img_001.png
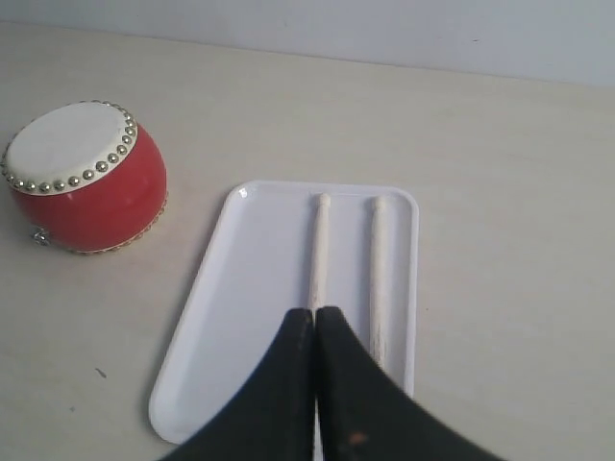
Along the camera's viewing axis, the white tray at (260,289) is 41.7 centimetres out.
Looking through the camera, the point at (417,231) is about 44.2 centimetres away.
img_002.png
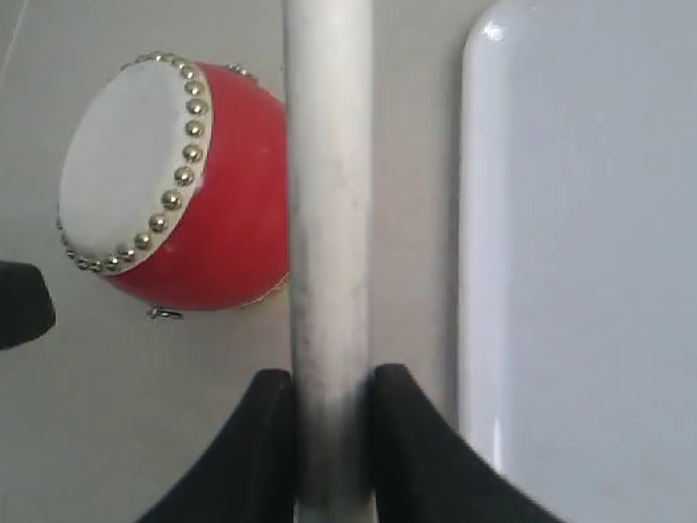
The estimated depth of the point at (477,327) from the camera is 29.1 centimetres.
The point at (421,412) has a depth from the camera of 9.9 centimetres.
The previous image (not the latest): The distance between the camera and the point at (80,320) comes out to 42.0 centimetres.
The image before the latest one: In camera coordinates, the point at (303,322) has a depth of 10.6 centimetres.
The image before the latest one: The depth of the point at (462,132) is 52.9 centimetres.
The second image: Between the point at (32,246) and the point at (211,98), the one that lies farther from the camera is the point at (32,246).
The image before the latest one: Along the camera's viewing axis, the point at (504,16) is 53.2 centimetres out.
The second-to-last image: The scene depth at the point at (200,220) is 48.0 centimetres.
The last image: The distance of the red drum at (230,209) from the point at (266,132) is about 4.3 centimetres.
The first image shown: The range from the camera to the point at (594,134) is 50.4 centimetres.
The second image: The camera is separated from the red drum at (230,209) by 29.8 centimetres.
